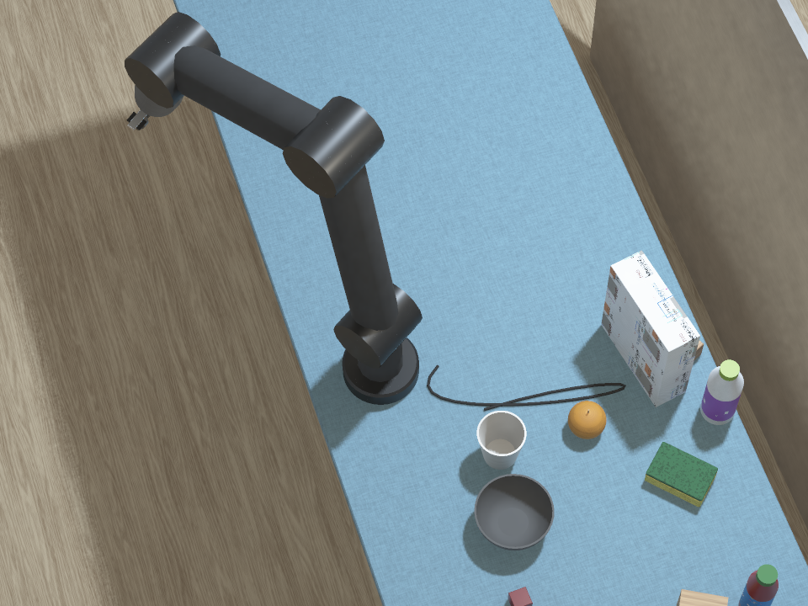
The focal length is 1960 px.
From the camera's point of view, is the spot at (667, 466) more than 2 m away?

yes

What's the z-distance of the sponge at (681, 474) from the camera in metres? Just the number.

3.04

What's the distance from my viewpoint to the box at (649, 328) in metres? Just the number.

2.99

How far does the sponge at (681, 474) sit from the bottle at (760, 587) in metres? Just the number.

0.25

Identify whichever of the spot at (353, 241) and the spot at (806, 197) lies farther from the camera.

spot at (806, 197)

